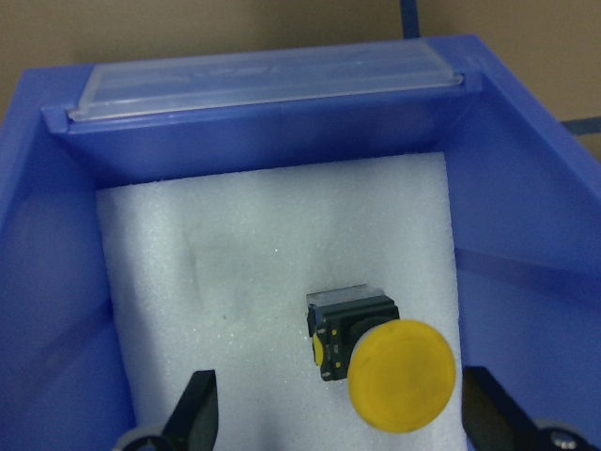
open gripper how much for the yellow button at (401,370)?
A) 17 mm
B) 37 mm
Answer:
B) 37 mm
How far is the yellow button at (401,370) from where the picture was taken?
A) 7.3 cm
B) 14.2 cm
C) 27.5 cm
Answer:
B) 14.2 cm
